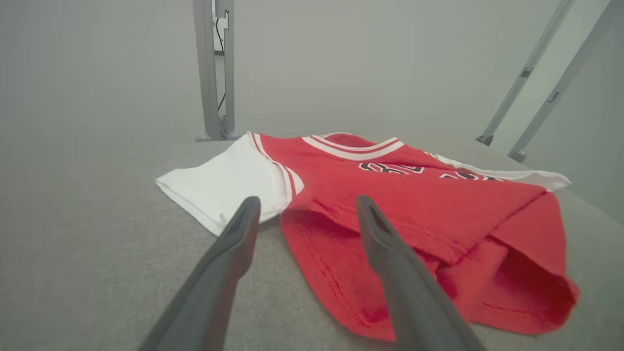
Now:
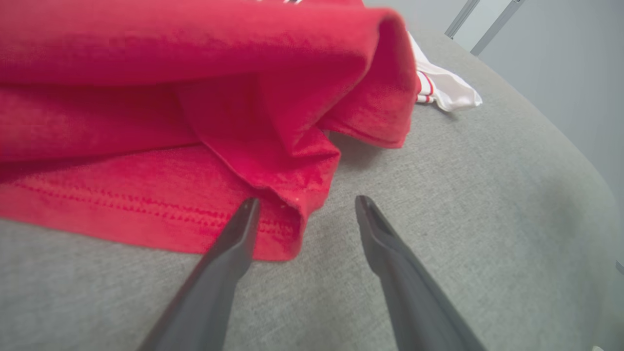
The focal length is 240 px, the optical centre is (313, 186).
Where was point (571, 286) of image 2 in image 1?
out of view
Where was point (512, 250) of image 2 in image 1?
out of view
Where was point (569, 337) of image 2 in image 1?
out of view
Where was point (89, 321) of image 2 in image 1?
out of view
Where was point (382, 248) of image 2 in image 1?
on the gripper
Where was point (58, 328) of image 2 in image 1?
out of view
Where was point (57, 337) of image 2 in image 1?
out of view
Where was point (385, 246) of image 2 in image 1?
on the gripper
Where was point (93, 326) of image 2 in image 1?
out of view
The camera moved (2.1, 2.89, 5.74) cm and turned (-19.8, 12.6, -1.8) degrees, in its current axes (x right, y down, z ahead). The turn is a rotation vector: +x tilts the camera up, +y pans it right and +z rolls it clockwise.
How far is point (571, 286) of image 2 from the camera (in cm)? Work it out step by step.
In image 1: out of view, so can't triangulate
Depth ≈ 15.6 cm
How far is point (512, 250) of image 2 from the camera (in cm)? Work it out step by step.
In image 1: out of view, so can't triangulate
Depth ≈ 14.6 cm
